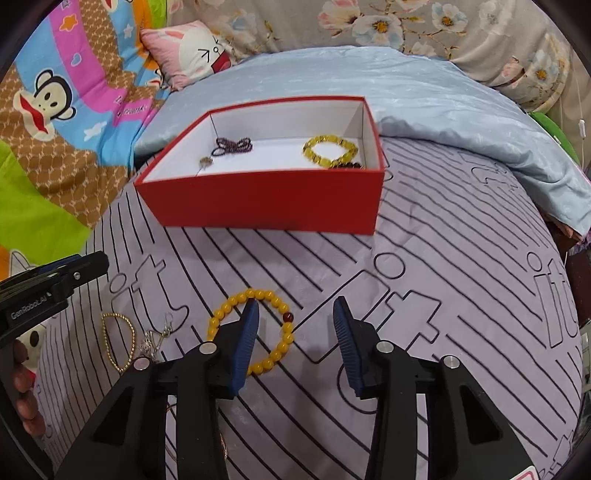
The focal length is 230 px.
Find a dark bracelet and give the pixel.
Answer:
(346, 165)

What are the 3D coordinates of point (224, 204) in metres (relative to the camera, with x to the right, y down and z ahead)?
(-0.062, -0.038, 0.186)

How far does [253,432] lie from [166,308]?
123 mm

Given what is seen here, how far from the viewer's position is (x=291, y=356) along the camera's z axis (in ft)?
0.46

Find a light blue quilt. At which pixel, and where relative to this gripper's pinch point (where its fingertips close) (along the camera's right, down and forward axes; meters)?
[406,92], offset (0.222, -0.354, 0.217)

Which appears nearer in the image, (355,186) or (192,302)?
(355,186)

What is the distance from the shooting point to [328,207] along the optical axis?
17.1 cm

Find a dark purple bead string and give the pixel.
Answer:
[233, 145]

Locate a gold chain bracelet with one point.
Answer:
[117,341]

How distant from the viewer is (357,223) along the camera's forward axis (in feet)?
0.59

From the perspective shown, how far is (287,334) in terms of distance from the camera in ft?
0.47

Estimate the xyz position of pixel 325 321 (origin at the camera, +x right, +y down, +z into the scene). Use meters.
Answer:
(0.020, 0.050, 0.151)

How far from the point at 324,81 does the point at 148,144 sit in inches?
15.38

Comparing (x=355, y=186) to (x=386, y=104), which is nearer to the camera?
(x=355, y=186)

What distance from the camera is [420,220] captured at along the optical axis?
19.1 centimetres

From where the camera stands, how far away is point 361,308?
0.502 feet

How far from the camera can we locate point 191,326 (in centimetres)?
15.8

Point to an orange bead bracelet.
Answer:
[288, 338]

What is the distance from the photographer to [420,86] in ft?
1.27

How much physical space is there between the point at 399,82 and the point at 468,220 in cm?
43.0

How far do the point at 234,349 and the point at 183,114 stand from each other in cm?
49.0

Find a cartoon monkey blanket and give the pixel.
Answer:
(55,110)

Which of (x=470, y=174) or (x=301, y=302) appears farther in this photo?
(x=470, y=174)
